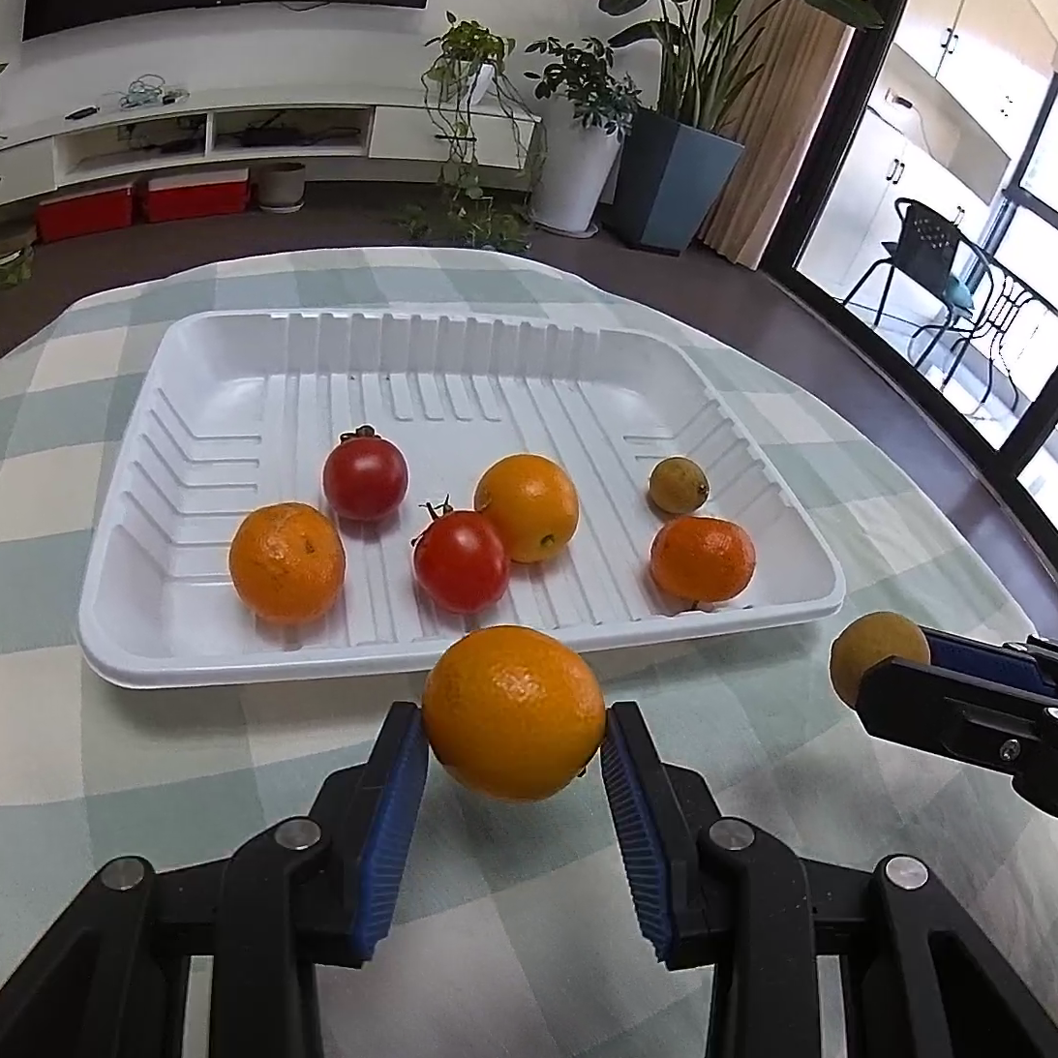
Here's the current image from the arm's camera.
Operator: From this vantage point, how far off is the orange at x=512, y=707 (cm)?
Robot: 11 cm
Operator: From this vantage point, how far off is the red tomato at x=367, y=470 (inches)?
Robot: 8 in
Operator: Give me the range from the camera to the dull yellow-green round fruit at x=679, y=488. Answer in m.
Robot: 0.26 m
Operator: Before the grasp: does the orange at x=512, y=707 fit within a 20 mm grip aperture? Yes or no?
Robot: No
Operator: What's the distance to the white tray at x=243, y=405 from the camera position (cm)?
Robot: 26 cm
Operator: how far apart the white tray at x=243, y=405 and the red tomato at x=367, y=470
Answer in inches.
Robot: 4 in
